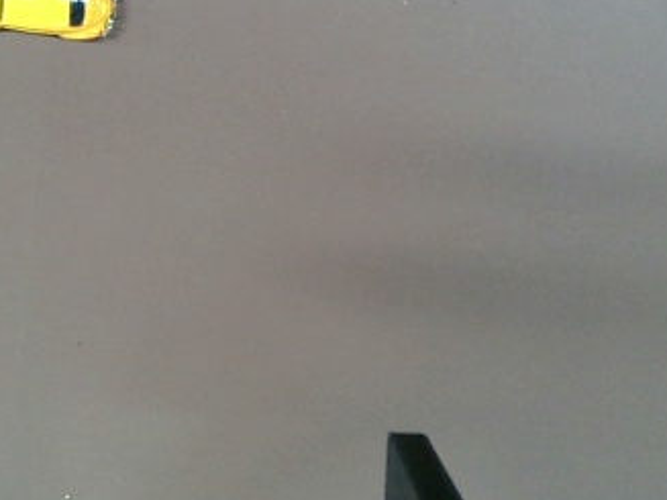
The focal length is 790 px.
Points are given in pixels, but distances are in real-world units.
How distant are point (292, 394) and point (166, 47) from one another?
0.288 metres

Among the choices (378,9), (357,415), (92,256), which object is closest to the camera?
(378,9)

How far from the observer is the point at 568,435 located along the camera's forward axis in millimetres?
684

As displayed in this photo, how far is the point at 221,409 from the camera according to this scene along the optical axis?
0.637m

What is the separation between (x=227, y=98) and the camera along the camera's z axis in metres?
0.546

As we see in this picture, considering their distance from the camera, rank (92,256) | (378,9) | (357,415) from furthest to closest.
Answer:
(357,415), (92,256), (378,9)

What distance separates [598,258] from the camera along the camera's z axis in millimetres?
629

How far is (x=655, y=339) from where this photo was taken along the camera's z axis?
0.661 meters

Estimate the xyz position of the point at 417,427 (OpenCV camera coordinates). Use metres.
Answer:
(0.064, 0.139, 0.664)

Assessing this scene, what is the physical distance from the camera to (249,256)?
59.2 centimetres

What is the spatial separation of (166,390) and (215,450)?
66mm

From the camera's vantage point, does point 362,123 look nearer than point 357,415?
Yes

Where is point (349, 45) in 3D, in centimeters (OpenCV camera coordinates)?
(1.1, -14.2, 54.4)

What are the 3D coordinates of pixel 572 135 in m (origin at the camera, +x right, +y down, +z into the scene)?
(0.169, -0.083, 0.590)

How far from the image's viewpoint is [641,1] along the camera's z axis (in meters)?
0.561

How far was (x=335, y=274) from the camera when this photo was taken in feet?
1.989

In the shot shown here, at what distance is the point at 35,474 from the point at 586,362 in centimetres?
44.8

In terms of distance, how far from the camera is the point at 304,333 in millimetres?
621

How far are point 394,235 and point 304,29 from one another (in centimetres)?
16.7

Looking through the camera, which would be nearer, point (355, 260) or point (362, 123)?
point (362, 123)

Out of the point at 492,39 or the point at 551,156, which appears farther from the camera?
the point at 551,156

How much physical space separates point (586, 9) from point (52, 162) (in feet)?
1.277

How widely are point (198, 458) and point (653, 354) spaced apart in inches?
14.42
